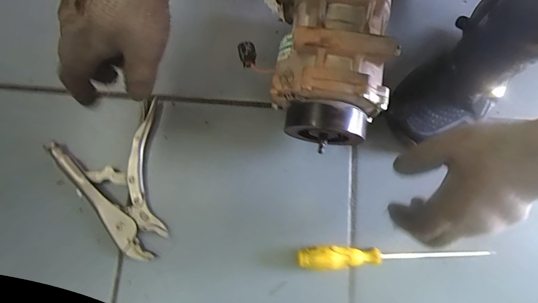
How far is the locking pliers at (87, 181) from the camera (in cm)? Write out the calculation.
Edges: (156, 98), (142, 260)
Real size across the line of sight: about 21.9 cm
Apparent size = sqrt((156 - 142)^2 + (260 - 98)^2) = 163 px
Focal length: about 310 px
Distance from the camera = focal length * real size / apparent size = 310 * 21.9 / 163 = 41.7 cm
